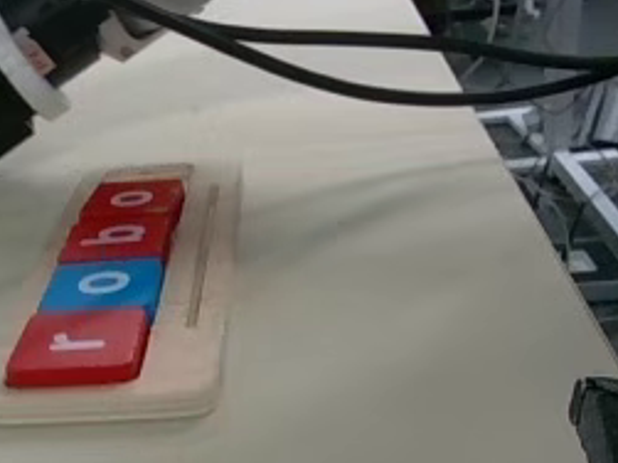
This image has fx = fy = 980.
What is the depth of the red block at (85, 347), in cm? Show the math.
Physical span ≈ 3.5 cm
Endpoints: (14, 352), (146, 344)
Apparent span = √((146 − 14)² + (352 − 344)²) = 132 px
Distance = focal length × physical span / apparent span = 980 × 3.5 / 132 = 26.0 cm
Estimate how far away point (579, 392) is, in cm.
10.7
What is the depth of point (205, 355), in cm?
24.8
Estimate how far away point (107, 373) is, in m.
0.239
